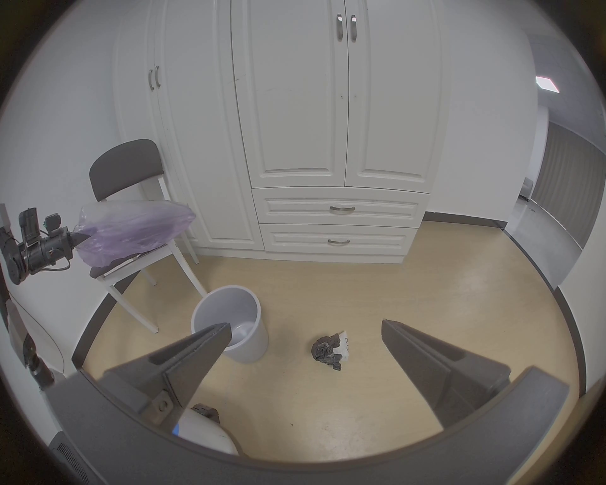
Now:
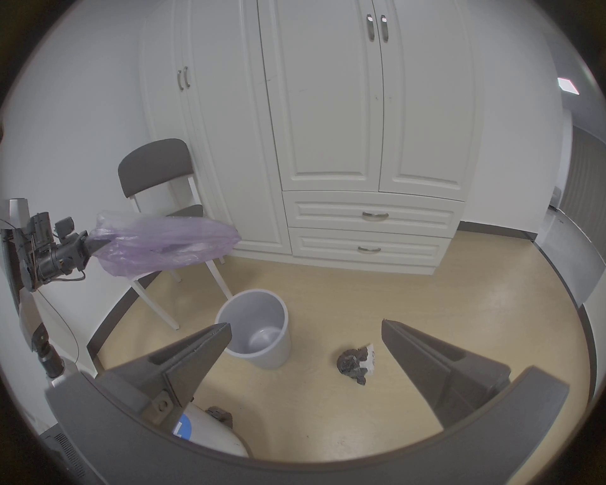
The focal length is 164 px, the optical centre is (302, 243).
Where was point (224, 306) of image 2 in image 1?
[200, 304]
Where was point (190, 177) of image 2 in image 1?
[161, 177]
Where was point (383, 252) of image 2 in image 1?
[352, 243]
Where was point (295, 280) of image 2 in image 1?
[269, 275]
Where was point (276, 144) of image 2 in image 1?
[244, 142]
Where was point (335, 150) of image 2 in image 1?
[301, 148]
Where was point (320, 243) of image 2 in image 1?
[291, 238]
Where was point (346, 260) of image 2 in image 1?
[317, 253]
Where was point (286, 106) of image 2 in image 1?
[253, 105]
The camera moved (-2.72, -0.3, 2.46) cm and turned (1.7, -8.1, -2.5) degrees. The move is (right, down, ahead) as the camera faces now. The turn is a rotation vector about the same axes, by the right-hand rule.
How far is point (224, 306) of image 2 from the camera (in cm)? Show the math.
Same point in image 1: (200, 304)
Lens distortion: too large to triangulate
Depth ≈ 48.0 cm
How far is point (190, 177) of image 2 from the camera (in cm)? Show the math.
Same point in image 1: (161, 177)
Lens distortion: too large to triangulate
Depth ≈ 69.3 cm
